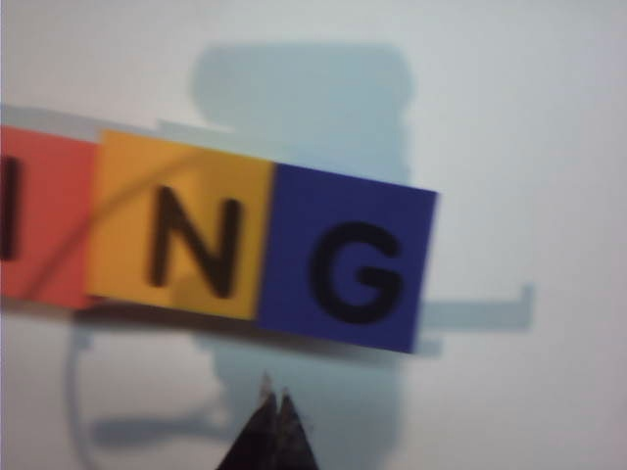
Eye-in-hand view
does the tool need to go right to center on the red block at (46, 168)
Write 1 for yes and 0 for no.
0
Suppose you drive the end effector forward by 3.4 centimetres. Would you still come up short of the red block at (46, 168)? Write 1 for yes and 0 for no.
1
